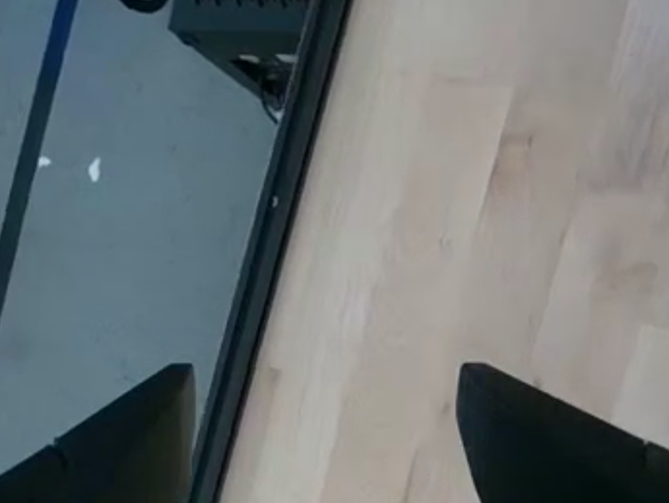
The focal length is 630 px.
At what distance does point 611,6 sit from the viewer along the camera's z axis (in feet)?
1.20

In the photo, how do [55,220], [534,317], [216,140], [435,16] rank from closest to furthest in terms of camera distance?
1. [534,317]
2. [435,16]
3. [216,140]
4. [55,220]

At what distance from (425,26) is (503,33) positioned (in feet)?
0.15

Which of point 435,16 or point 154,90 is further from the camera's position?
point 154,90

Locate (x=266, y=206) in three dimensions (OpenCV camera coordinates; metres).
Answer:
(-0.044, -0.028, 0.401)

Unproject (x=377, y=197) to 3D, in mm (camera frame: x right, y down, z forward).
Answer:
(25, -33, 395)

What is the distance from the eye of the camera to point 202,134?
1.39 m

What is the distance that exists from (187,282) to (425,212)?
1056mm

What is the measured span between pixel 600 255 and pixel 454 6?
0.17 metres

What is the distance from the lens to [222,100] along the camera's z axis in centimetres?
138.6

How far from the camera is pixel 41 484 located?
0.06 meters

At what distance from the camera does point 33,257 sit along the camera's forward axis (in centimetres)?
152.8

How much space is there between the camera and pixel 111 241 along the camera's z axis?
4.754ft

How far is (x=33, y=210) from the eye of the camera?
1543 mm

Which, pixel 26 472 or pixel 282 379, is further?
pixel 282 379

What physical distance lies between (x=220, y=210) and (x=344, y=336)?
1.01m

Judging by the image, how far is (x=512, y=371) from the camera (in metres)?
0.36

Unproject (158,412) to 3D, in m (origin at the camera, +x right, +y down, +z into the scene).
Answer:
(-0.024, 0.021, 0.081)

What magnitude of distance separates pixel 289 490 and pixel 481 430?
1.058 feet

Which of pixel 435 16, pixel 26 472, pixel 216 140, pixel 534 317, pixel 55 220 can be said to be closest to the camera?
pixel 26 472

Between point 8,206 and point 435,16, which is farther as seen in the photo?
point 8,206

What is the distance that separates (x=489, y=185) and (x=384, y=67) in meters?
0.10

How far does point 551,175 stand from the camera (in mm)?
365
